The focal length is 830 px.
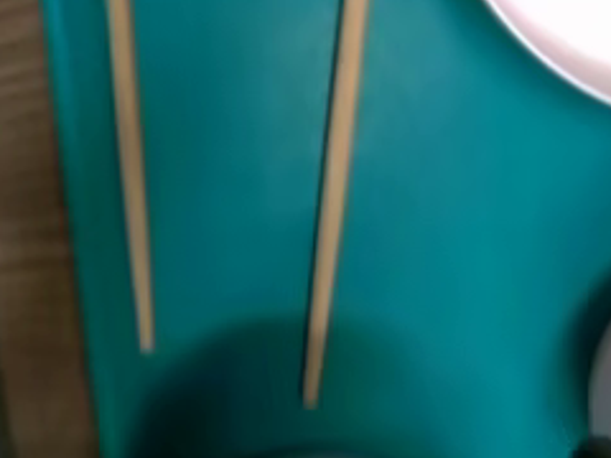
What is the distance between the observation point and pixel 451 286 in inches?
10.62

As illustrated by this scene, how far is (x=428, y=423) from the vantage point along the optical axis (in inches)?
10.87

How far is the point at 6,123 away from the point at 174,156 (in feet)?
0.174

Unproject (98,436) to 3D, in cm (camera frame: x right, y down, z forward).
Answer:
(-6.7, 6.6, 26.7)

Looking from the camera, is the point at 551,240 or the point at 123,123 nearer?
the point at 123,123

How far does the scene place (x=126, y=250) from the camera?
255 millimetres

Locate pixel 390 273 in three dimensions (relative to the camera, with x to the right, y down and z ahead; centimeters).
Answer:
(2.7, 1.4, 26.7)

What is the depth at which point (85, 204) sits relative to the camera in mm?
245

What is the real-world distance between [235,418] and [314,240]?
0.206 feet

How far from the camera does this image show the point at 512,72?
261 mm

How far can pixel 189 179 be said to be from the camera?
0.256m

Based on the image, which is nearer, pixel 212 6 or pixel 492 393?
pixel 212 6

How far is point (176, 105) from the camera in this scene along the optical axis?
25.2cm

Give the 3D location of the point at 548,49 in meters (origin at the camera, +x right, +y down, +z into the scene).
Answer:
(0.071, -0.053, 0.243)

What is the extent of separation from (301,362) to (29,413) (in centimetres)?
8.9

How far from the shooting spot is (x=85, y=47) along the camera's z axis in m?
0.243

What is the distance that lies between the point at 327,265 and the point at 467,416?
0.226 feet

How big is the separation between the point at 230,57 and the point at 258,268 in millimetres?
67

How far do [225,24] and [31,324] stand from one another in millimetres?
112

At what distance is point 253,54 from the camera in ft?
0.828
